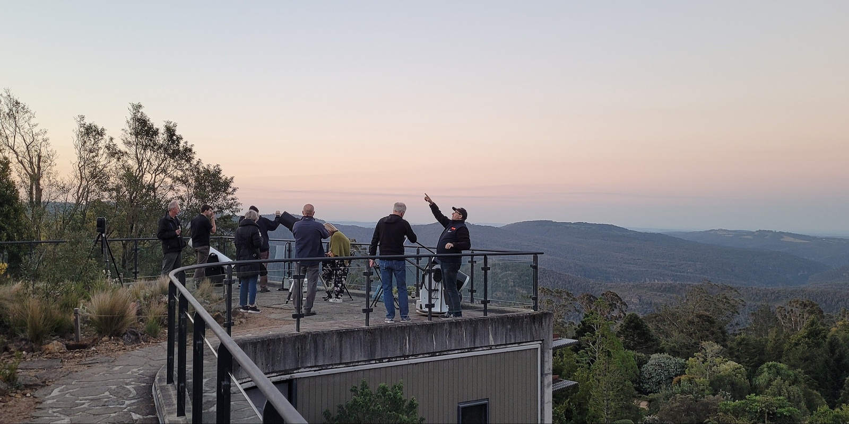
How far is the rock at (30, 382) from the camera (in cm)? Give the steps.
Endpoints: (17, 380), (44, 383)
Actual size ≈ 28.2 cm
Size in the image = √((44 − 17)² + (383 − 380)²) = 27 px
Focal length ≈ 630 px
Distance from the camera = focal length × actual size / size in the image = 630 × 28.2 / 27 = 658.0 cm
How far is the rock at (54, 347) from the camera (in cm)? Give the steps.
Endpoints: (42, 347), (66, 345)
Actual size ≈ 30.5 cm
Size in the image = √((66 − 42)² + (347 − 345)²) = 24 px
Distance from the camera = focal length × actual size / size in the image = 630 × 30.5 / 24 = 800.6 cm
